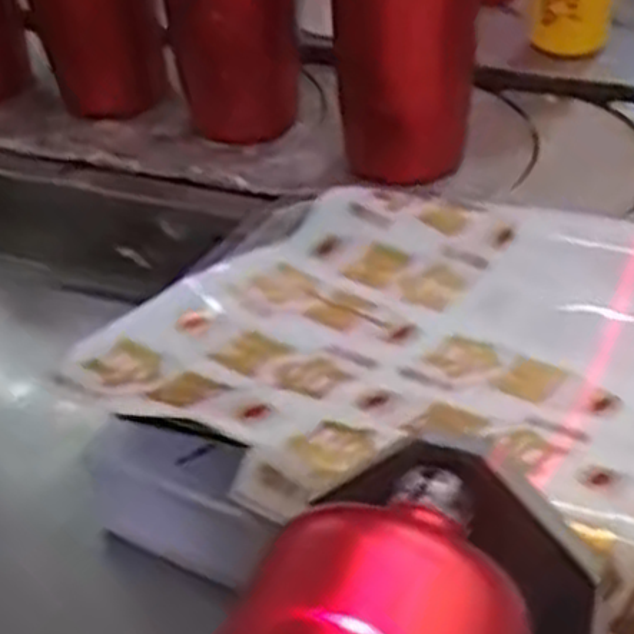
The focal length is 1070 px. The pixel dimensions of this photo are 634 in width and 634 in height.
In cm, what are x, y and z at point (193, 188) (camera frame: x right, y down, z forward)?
(-7.4, -7.7, 64.6)

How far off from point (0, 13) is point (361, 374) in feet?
1.51

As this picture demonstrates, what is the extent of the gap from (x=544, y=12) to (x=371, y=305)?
307 mm

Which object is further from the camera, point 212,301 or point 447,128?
point 447,128

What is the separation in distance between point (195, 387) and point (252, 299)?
0.08 meters

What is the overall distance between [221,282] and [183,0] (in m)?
0.22

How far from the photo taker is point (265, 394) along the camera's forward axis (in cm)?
43.5

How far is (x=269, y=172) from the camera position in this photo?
0.66 metres

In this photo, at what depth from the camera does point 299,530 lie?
0.969 ft

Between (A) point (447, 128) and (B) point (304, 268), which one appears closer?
(B) point (304, 268)

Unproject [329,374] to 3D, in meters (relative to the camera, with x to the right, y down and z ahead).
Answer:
(0.006, 0.024, 0.453)

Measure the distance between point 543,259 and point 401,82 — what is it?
0.15 metres

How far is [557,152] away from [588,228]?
14.0cm

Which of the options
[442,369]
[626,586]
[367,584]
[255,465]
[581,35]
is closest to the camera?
[367,584]

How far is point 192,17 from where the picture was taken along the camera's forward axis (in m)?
0.64

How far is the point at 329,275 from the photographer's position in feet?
1.74

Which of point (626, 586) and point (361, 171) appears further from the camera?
point (361, 171)

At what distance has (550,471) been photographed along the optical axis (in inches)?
15.27

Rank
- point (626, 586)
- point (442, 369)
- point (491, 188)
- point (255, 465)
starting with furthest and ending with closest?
point (491, 188)
point (442, 369)
point (255, 465)
point (626, 586)

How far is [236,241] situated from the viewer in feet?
1.76

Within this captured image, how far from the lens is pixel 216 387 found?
437 millimetres

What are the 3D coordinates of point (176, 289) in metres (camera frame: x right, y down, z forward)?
(-0.064, -0.013, 0.495)

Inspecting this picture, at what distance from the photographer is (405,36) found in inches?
23.10
